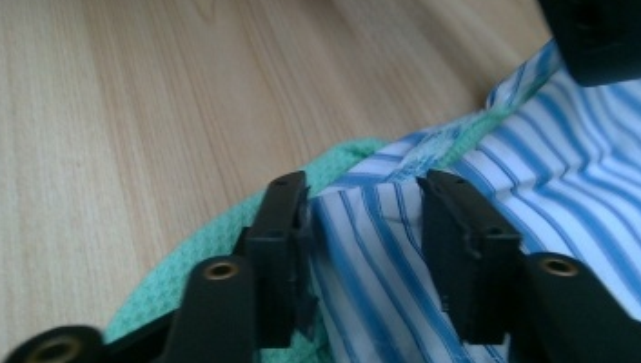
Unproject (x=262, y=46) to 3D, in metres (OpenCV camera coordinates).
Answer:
(-0.022, -0.051, 0.150)

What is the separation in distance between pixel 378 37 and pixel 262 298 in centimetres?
12.6

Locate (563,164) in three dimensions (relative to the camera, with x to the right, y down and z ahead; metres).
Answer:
(0.069, -0.005, 0.109)

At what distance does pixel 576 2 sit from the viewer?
0.280ft

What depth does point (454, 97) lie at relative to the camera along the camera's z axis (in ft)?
0.490

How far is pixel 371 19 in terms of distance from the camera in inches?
6.46

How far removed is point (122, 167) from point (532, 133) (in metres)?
0.122

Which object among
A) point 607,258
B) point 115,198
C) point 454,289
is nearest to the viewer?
point 454,289

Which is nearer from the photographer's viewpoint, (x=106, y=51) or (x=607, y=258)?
(x=607, y=258)

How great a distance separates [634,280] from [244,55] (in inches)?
5.38

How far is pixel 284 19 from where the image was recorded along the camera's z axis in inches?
6.21

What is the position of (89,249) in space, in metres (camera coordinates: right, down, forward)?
(-0.062, 0.018, 0.108)

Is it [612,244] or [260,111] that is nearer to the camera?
[612,244]

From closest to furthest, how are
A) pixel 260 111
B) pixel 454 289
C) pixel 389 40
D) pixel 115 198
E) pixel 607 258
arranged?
1. pixel 454 289
2. pixel 607 258
3. pixel 115 198
4. pixel 260 111
5. pixel 389 40

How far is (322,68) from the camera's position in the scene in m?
0.148

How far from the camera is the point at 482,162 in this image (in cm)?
10.8

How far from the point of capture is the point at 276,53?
149 mm

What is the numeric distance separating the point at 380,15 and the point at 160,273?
0.433 ft

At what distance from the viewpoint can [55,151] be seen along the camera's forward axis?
0.394 feet

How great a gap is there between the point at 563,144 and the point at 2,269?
15.8cm

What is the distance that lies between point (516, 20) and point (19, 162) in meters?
0.199

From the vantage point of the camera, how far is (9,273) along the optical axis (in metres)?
0.103

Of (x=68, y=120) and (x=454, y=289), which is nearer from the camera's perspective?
(x=454, y=289)
